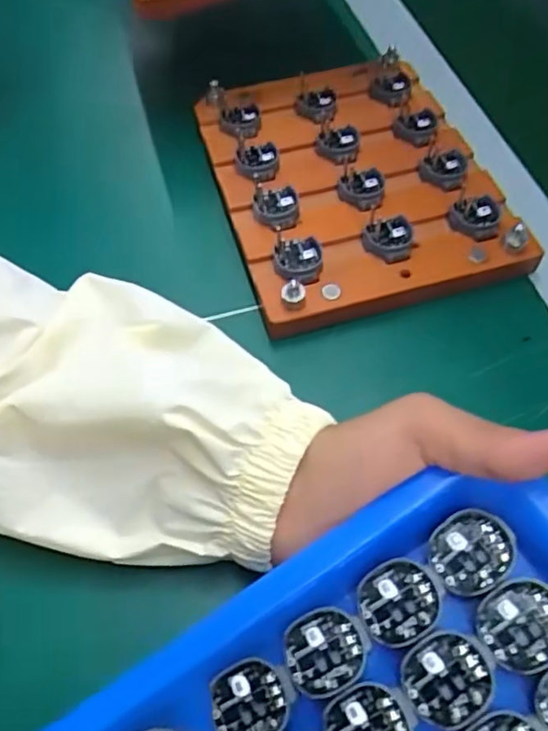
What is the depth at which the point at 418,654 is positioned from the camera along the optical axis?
19.5 centimetres

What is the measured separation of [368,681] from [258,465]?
0.079m

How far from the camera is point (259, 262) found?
0.320 meters

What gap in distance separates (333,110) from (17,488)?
0.291 m

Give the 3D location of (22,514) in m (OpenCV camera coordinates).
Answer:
(-0.098, 0.058, 0.235)

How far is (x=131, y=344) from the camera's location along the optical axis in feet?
0.748

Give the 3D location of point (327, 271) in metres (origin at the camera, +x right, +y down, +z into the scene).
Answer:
(0.028, -0.049, 0.313)

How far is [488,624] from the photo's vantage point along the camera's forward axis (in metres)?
0.194

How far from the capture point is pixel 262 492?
0.714 ft

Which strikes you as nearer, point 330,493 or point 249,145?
point 330,493

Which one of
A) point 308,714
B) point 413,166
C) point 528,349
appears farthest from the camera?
point 413,166

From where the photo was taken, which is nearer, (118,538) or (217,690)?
(217,690)

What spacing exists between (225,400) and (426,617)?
0.102 m

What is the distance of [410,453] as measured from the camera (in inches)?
8.04

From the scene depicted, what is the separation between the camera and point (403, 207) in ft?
1.100

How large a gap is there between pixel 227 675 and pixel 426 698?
0.066 meters

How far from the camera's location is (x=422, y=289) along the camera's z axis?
1.012 ft

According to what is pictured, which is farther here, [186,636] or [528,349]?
[528,349]

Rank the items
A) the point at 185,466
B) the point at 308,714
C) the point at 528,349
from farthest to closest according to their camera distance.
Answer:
1. the point at 528,349
2. the point at 185,466
3. the point at 308,714

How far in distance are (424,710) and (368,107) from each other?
1.118 feet

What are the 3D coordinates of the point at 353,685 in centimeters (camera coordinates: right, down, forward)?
(2.6, 10.4, 19.5)

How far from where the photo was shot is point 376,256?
315 mm

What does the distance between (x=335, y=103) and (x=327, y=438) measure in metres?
0.256
